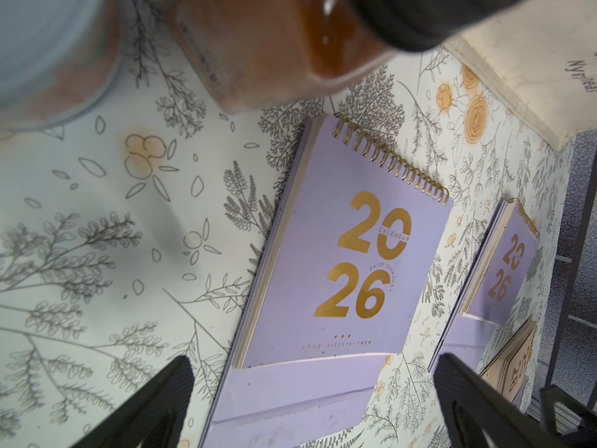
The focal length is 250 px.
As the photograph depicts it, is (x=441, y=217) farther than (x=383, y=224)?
Yes

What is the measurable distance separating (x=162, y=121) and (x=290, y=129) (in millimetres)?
59

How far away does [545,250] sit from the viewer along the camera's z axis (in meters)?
0.423

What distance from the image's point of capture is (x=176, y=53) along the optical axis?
0.101 meters

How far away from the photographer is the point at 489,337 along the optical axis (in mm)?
368

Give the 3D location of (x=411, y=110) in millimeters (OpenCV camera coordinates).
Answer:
(80, -75, 174)

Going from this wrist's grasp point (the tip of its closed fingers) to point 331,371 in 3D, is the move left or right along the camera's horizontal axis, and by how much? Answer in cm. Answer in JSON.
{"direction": "right", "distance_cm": 2.2}

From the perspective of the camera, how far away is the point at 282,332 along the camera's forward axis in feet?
0.531

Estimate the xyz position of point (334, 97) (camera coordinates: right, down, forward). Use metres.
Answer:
(0.020, -0.067, 0.141)

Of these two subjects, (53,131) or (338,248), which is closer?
(53,131)

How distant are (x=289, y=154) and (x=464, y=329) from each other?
0.323m

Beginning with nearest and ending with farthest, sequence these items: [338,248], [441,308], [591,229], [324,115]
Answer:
1. [324,115]
2. [338,248]
3. [441,308]
4. [591,229]

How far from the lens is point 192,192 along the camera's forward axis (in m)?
0.118

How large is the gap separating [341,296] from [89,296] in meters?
0.136

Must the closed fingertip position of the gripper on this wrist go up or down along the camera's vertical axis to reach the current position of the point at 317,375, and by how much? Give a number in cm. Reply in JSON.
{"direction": "down", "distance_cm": 5.9}

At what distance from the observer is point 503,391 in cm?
44.1

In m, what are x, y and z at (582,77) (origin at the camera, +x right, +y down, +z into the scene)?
(0.220, -0.107, 0.182)

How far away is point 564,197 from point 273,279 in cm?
54.8

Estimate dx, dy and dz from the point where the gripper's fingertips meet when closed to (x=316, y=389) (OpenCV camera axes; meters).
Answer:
(0.009, 0.071, 0.101)

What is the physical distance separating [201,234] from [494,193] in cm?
30.7

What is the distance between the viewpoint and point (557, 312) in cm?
57.5

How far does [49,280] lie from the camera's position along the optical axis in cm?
10.1

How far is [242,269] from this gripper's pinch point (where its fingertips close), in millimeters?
63

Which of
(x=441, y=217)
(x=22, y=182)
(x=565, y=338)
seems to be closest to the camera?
(x=22, y=182)

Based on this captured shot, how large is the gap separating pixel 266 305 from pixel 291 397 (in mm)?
85

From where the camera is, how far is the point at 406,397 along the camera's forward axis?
0.282 m

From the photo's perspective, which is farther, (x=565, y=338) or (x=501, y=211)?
(x=565, y=338)
